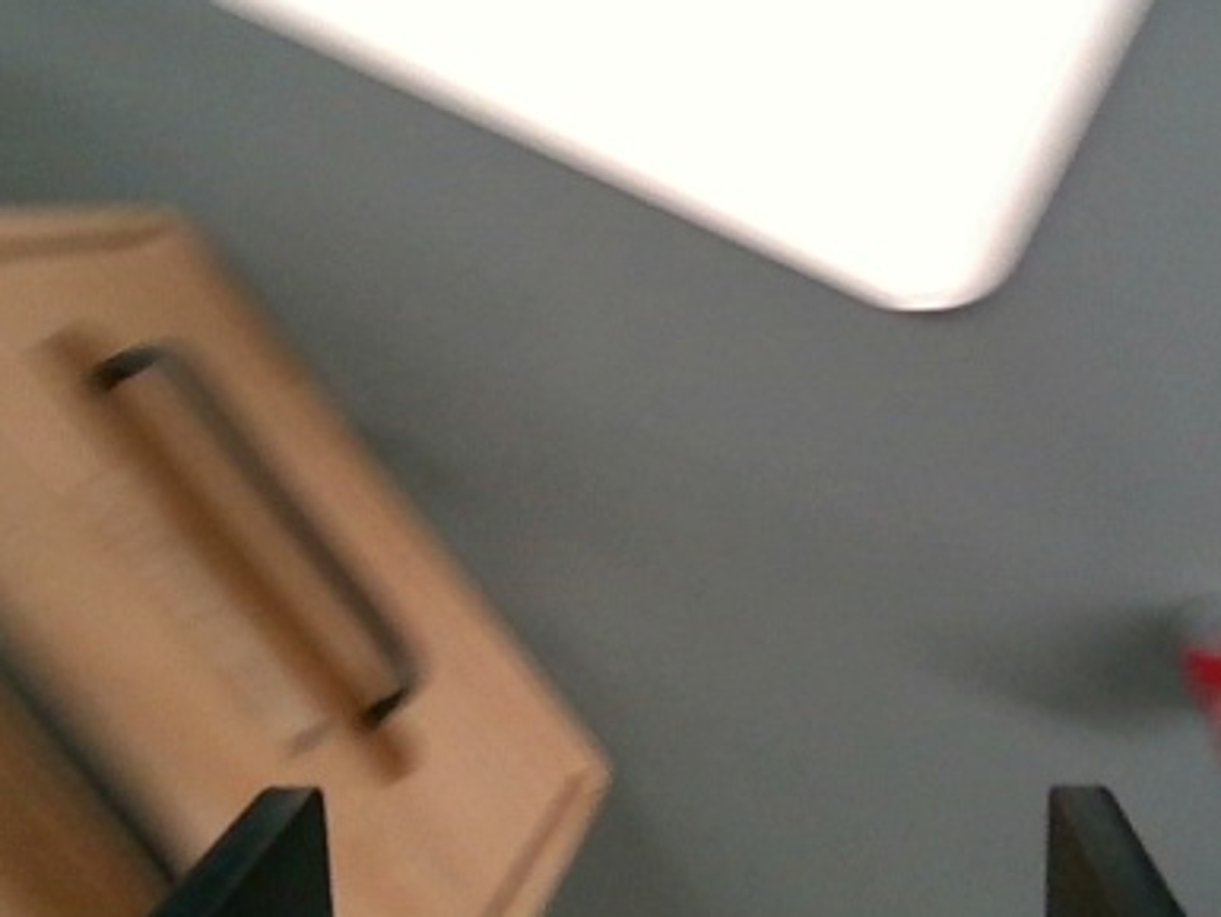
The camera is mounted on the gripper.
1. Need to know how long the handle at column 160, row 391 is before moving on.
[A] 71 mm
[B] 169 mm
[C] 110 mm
B
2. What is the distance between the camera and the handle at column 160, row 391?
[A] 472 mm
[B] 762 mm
A
